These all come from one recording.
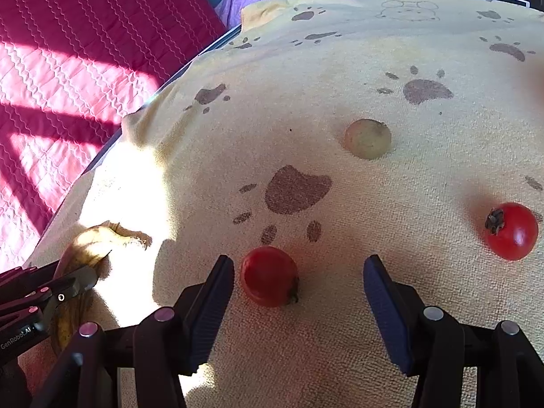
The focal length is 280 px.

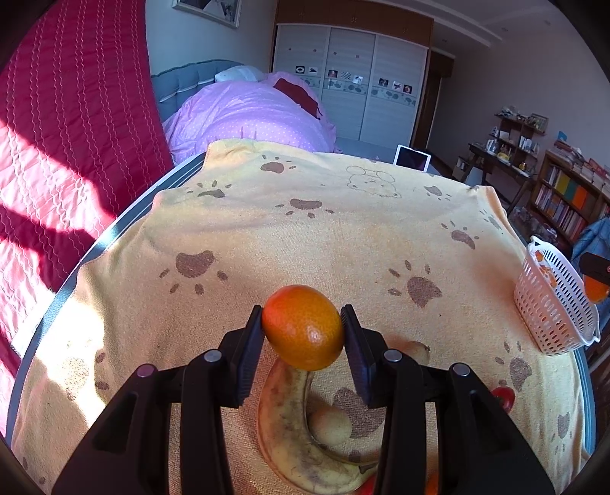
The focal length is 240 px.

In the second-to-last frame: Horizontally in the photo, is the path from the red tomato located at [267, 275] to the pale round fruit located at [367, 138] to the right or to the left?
Right
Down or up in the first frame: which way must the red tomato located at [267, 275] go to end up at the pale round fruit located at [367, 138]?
Up
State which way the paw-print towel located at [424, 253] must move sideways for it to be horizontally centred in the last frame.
Left
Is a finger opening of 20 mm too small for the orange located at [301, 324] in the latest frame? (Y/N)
Y
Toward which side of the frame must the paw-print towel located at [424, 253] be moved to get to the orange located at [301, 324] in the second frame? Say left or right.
Left
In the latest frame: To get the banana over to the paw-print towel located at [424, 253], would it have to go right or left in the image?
Right
